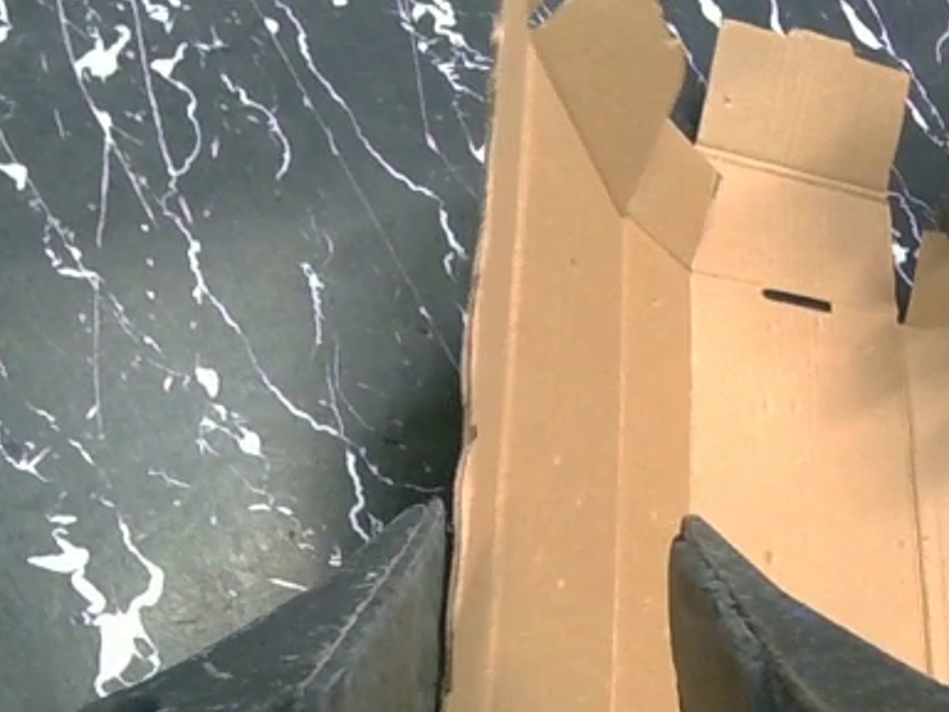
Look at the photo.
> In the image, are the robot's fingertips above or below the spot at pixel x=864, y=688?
Above.
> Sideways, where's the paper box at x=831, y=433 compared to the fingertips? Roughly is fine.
10 cm right.
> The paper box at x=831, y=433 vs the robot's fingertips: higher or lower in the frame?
Higher.
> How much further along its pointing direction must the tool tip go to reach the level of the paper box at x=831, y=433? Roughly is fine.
~14 cm.
